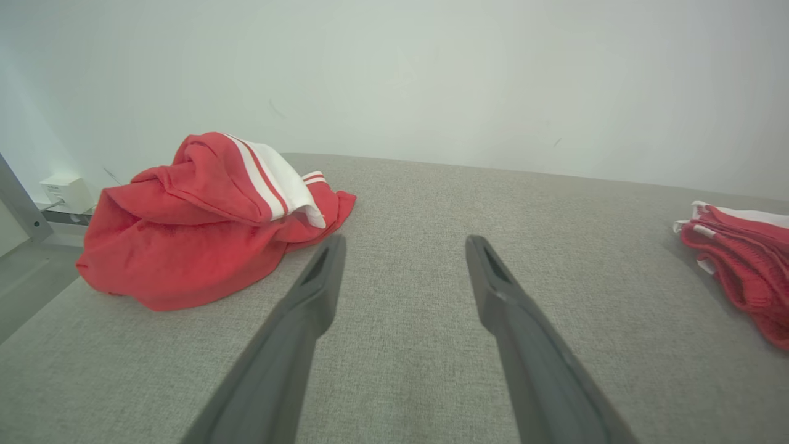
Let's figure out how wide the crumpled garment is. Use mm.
around 99 millimetres
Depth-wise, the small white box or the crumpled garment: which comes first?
the crumpled garment
